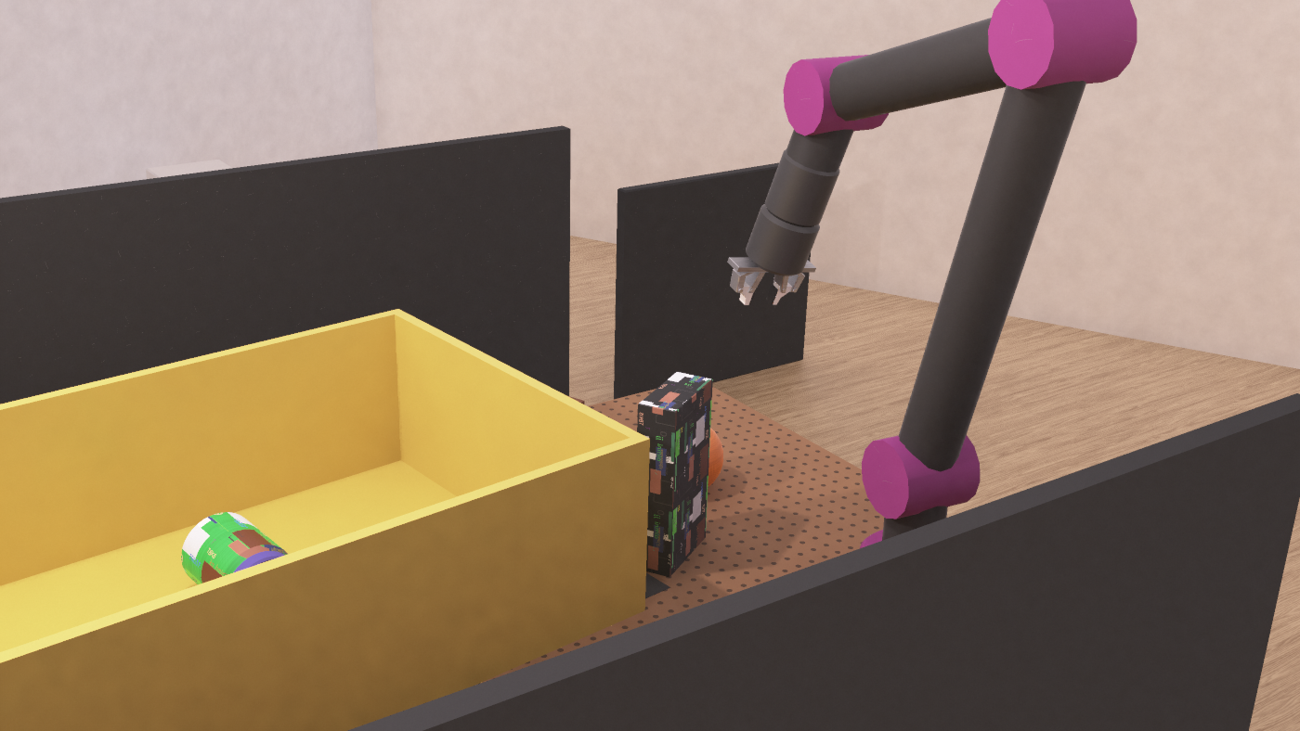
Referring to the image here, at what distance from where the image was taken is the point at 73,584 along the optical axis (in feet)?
4.336

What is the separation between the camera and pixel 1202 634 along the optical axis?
1.148m

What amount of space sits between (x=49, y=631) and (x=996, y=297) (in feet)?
2.768

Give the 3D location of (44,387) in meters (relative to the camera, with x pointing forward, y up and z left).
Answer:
(1.670, -0.025, 0.690)

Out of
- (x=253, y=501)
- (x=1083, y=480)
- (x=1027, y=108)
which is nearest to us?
(x=1083, y=480)

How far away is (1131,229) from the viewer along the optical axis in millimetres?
4275

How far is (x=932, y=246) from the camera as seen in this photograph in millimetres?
4573

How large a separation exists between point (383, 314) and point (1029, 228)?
677 millimetres

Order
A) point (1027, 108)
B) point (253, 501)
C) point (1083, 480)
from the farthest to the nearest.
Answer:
point (253, 501) → point (1027, 108) → point (1083, 480)

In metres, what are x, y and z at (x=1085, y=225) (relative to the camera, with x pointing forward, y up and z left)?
(4.332, 0.413, -1.288)

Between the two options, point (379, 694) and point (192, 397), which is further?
point (192, 397)

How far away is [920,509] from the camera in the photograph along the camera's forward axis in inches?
51.25

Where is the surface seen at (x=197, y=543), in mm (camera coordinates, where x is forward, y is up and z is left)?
(1281, -155, 395)

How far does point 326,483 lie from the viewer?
4.979ft

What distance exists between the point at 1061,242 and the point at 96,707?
3812 mm

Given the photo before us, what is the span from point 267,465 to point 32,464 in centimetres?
23.3

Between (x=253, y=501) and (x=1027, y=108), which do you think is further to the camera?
(x=253, y=501)

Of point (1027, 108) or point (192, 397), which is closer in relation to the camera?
point (1027, 108)

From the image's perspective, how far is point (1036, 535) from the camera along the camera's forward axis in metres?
0.973

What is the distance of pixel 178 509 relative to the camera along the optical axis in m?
1.413

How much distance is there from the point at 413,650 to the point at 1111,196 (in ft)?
11.654

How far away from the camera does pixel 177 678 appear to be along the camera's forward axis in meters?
1.008

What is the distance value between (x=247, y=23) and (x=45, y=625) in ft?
12.388
